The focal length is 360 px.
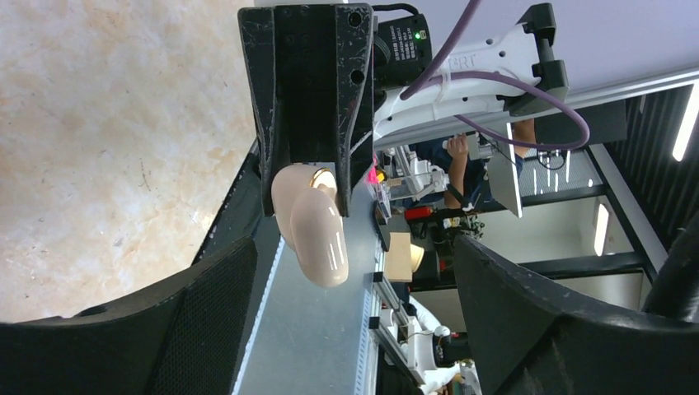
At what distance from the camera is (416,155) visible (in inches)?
64.19

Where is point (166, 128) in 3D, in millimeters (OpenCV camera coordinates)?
(-199, -72, 372)

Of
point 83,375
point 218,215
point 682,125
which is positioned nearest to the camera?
point 83,375

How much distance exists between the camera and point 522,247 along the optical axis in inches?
196.89

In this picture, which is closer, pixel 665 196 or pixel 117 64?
pixel 117 64

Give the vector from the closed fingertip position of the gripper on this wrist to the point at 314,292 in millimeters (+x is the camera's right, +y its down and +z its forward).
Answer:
(-70, 143, 460)

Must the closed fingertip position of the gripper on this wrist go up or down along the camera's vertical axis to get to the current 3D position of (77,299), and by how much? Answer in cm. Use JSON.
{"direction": "down", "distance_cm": 5.8}

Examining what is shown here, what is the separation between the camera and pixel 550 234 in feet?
16.034

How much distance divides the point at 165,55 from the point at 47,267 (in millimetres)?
247

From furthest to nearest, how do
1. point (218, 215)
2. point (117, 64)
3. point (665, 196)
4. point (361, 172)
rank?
1. point (665, 196)
2. point (218, 215)
3. point (117, 64)
4. point (361, 172)

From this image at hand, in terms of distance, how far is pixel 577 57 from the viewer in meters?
0.743

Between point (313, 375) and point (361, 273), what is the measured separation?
306 mm

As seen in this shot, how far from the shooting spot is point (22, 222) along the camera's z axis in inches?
9.50

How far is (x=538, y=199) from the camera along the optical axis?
512.9cm

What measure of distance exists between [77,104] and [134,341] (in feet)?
1.020

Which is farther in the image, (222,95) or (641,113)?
(641,113)

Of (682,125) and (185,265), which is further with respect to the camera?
(682,125)

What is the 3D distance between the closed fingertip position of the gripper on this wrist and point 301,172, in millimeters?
44

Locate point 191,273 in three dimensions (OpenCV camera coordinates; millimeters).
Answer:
(-47, 22, 101)

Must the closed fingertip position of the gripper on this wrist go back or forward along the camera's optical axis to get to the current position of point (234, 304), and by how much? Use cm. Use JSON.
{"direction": "back", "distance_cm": 3.2}

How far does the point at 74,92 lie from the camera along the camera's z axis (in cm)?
28.8

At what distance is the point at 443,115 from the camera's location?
0.482 meters

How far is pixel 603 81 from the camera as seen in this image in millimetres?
770

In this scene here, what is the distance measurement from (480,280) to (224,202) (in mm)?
383

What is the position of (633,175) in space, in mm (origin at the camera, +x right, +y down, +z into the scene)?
(3407, -268, 4314)

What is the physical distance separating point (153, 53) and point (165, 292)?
375 mm

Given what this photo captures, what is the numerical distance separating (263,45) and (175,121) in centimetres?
23.1
